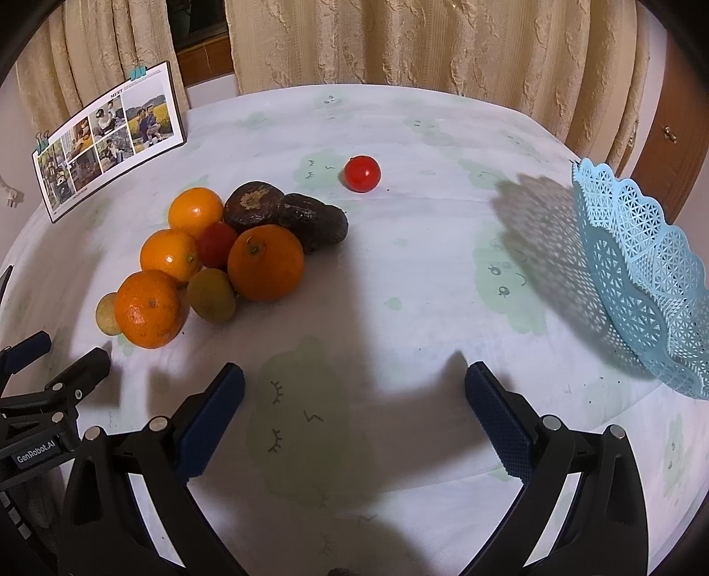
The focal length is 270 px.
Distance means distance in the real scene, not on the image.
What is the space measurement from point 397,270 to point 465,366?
0.06m

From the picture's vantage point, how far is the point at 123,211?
0.20 m

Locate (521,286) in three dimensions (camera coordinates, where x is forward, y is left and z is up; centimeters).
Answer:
(13.7, -10.0, 0.2)

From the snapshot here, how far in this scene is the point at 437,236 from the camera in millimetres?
160

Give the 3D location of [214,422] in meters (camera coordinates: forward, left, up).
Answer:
(0.078, 0.047, -0.046)

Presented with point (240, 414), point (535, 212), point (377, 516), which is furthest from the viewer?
point (535, 212)

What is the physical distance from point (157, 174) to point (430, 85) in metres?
0.62

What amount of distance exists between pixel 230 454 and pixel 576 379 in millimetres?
173

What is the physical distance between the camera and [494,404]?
3.13 inches

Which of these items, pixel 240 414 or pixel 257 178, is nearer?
pixel 240 414

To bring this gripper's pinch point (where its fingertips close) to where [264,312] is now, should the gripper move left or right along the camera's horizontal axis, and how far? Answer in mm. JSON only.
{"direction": "left", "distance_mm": 45}

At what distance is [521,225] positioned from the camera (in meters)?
0.17

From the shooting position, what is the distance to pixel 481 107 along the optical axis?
34.0 cm

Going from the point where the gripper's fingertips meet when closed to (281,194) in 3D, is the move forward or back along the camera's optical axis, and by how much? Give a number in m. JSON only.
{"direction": "forward", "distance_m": 0.034}

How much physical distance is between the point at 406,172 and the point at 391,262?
0.334 ft

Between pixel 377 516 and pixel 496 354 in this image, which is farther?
pixel 496 354

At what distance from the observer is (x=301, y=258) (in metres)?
0.13

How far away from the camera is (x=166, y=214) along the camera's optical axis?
0.19 metres

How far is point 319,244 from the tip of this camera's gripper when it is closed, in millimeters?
64

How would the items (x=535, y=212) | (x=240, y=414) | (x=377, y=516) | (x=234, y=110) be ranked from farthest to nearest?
(x=234, y=110), (x=535, y=212), (x=240, y=414), (x=377, y=516)

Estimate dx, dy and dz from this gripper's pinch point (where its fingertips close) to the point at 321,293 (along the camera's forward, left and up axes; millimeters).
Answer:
(9, 16, 35)

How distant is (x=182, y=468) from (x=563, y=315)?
189 mm

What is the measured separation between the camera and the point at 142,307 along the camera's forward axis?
10.0 cm

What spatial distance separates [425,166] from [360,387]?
0.19 m

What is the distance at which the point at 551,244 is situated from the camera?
0.519ft

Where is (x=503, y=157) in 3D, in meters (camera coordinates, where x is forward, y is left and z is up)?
(0.234, -0.163, 0.142)

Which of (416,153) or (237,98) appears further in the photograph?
(237,98)
